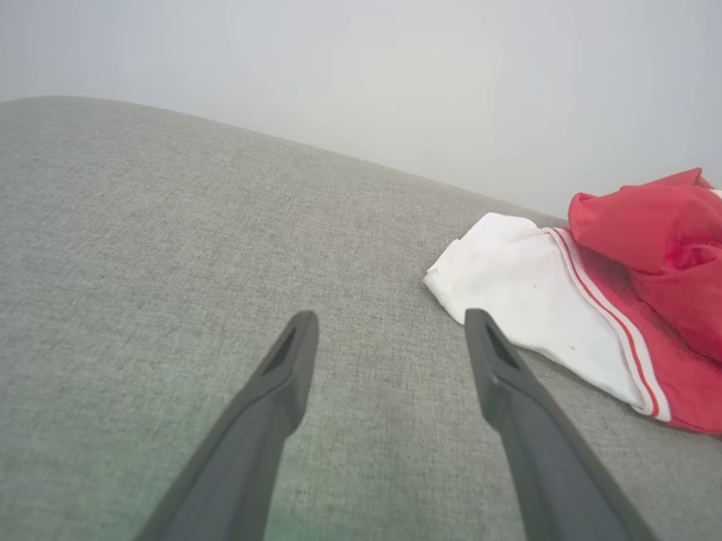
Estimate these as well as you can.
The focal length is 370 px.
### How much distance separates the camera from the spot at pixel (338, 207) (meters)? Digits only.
0.258

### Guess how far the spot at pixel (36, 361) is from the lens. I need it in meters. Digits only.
0.141

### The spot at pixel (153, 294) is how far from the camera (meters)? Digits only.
0.172

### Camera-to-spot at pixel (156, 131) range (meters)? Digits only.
0.303

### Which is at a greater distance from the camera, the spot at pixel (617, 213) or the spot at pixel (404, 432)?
spot at pixel (617, 213)

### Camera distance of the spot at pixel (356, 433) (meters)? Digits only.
0.140

